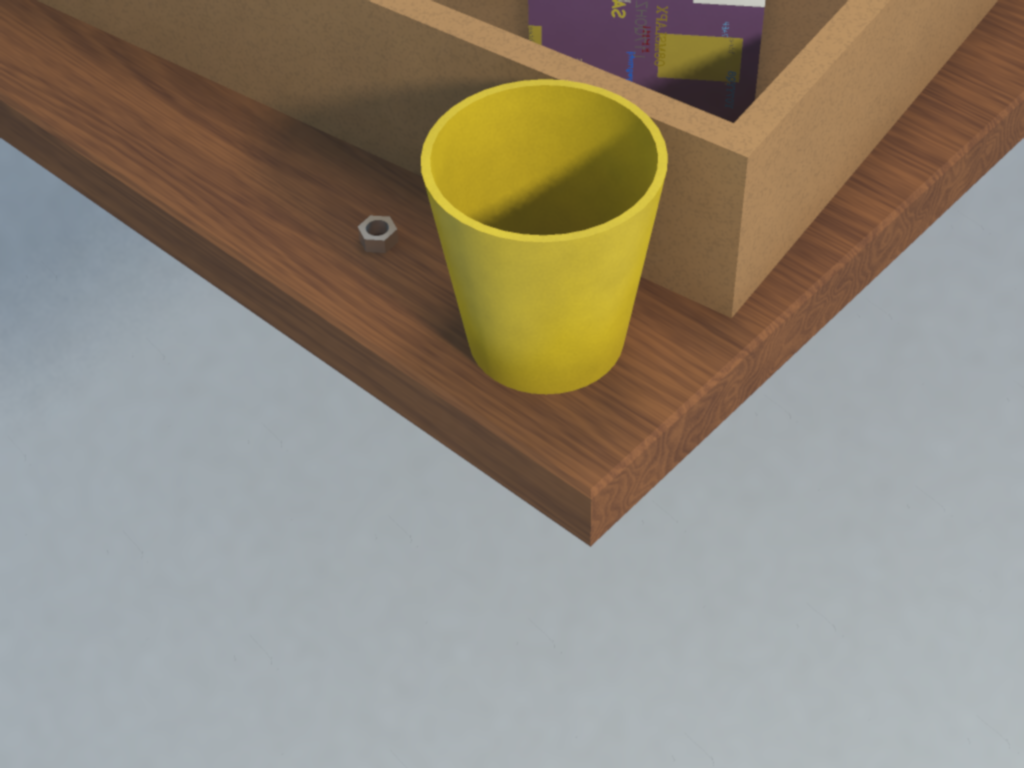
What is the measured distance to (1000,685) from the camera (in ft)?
4.40

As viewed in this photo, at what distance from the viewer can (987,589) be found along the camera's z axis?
4.595ft

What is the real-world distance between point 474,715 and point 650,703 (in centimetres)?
13.6

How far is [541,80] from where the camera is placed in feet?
1.90

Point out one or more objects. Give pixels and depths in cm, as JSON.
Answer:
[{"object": "cup", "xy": [545, 186], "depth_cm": 60.3}]

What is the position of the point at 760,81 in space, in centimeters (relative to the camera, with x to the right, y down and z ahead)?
(10.1, -12.2, 70.2)

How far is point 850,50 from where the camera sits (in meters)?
0.60

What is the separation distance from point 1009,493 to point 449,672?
0.50m

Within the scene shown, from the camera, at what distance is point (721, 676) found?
135.2cm

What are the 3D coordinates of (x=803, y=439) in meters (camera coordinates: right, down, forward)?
(0.254, 0.048, 1.510)

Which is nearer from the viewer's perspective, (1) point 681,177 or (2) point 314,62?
(1) point 681,177

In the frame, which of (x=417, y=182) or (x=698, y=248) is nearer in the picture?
(x=698, y=248)

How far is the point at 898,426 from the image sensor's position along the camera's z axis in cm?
151.7

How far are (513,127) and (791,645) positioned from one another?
2.838 ft

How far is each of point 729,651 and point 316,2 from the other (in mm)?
841

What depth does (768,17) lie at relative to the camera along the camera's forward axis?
2.397 feet

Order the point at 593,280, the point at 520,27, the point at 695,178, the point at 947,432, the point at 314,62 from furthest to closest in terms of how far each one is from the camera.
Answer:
the point at 947,432, the point at 520,27, the point at 314,62, the point at 695,178, the point at 593,280

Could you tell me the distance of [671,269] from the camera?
621 millimetres
